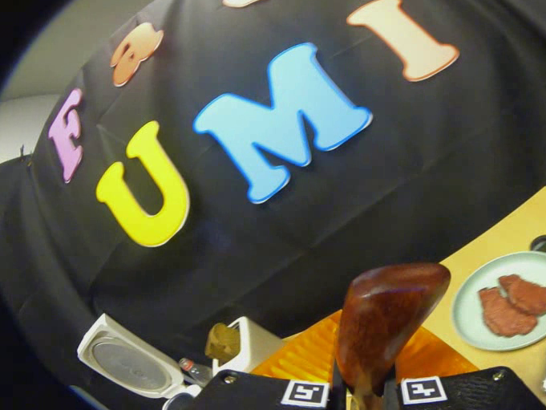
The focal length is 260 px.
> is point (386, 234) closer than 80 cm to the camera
yep
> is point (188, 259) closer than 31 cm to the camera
nope
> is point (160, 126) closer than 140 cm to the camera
yep
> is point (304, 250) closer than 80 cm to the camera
yep
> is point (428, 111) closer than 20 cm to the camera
nope
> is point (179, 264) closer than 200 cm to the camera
yep
